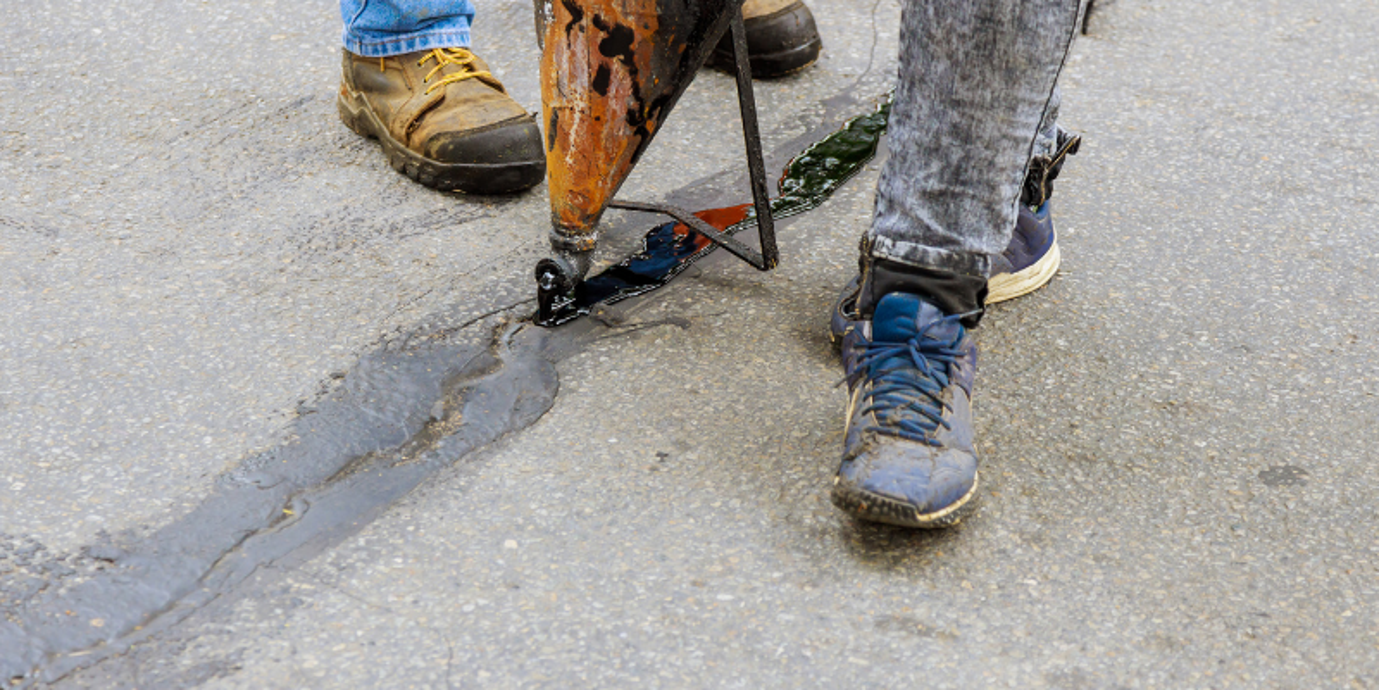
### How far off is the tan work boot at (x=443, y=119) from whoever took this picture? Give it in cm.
around 231.9 centimeters

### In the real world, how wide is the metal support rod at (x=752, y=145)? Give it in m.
around 0.013 meters

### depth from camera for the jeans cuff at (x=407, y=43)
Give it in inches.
around 93.5 inches

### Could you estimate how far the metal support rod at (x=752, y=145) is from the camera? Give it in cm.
around 203.4 centimeters

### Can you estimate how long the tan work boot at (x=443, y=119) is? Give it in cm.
around 30.9 centimeters

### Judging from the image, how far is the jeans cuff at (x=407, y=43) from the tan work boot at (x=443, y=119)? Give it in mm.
around 141 millimeters

